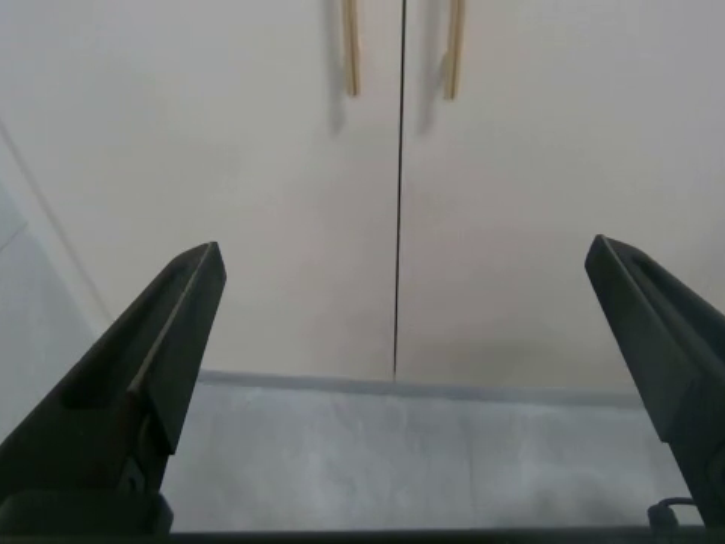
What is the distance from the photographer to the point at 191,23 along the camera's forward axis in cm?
40.1

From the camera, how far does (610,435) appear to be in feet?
2.619

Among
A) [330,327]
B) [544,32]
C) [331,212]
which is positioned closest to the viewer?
[544,32]

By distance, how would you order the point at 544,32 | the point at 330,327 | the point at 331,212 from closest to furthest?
1. the point at 544,32
2. the point at 331,212
3. the point at 330,327

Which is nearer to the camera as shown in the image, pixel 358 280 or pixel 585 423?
pixel 358 280

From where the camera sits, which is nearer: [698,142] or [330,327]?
[698,142]

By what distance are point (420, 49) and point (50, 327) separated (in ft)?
1.791

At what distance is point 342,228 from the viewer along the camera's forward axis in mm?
544

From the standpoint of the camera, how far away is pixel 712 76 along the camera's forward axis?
0.401 meters

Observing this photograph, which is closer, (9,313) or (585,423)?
(9,313)

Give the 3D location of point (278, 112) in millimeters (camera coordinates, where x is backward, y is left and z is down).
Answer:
(-452, 76, -147)

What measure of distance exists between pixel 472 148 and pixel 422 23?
12.4cm

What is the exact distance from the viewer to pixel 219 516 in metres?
0.734

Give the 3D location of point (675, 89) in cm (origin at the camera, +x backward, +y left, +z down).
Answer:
(-41.1, -27.0, -15.7)

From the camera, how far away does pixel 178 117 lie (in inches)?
18.13

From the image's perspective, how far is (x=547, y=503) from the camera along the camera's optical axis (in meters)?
0.733

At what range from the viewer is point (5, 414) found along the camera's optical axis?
1.779 feet

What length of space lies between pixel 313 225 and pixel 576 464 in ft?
1.913

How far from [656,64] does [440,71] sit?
179 mm

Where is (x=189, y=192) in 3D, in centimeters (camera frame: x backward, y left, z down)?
(-52.0, 18.2, -8.4)

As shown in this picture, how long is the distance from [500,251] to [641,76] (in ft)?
0.723

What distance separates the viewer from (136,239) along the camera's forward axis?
57.0 cm

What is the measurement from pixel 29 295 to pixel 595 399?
85.5cm
